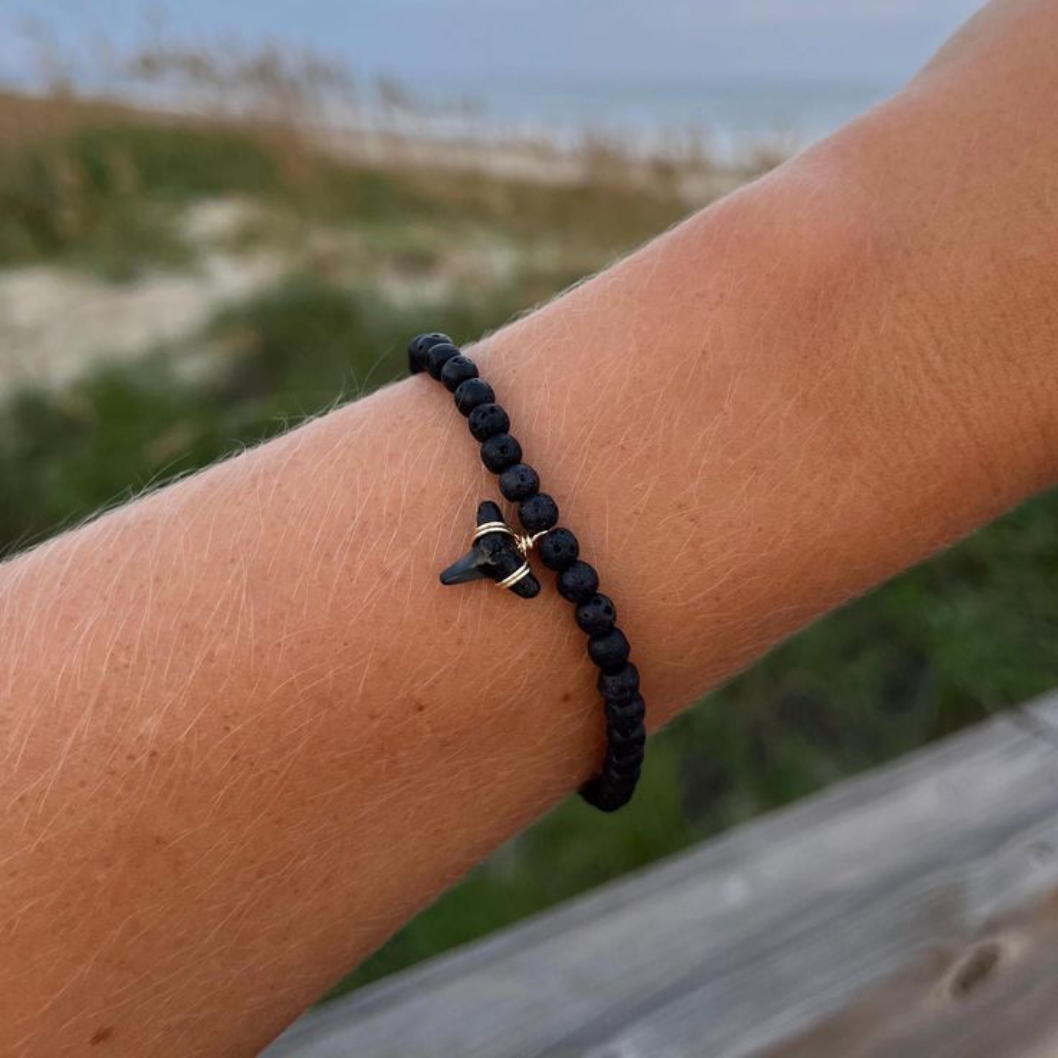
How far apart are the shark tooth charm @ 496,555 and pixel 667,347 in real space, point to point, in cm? 4.2 cm.
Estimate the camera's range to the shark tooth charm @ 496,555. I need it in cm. 23.9 cm.
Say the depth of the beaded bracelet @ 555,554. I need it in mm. 242 mm.
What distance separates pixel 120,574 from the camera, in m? 0.236 m.
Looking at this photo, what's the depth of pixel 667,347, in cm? 25.3 cm.
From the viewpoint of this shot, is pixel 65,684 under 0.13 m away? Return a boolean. False
